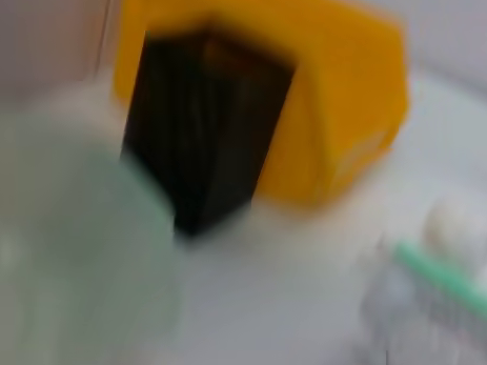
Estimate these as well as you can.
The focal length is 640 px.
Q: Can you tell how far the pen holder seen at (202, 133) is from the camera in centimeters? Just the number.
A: 38.0
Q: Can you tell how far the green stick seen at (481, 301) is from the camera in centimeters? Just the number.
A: 41.7
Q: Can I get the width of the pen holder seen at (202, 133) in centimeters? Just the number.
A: 9.8
